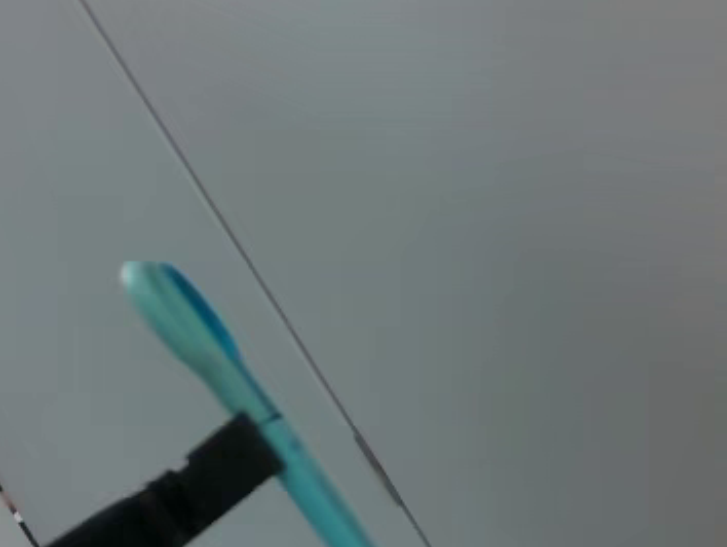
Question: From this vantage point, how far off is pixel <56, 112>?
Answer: 75.4 cm.

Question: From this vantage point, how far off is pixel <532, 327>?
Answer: 58.5 cm.

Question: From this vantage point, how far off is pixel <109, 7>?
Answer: 69.2 cm.

